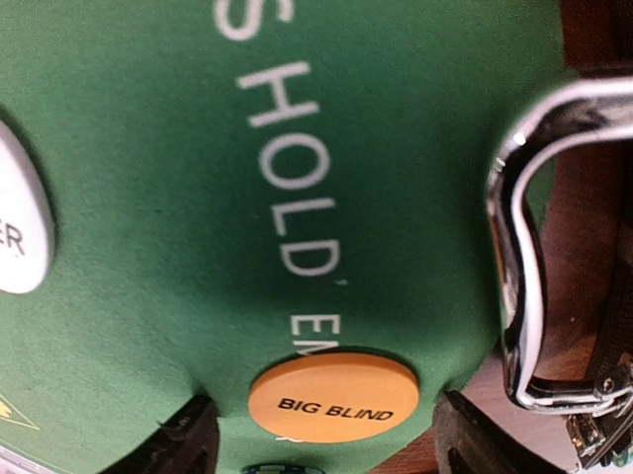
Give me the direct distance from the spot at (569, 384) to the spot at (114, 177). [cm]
13.0cm
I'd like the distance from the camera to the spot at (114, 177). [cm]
5.0cm
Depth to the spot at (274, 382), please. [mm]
77mm
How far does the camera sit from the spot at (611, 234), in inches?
2.6in
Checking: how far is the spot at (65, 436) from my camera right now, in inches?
4.7in
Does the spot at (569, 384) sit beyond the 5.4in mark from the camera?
No
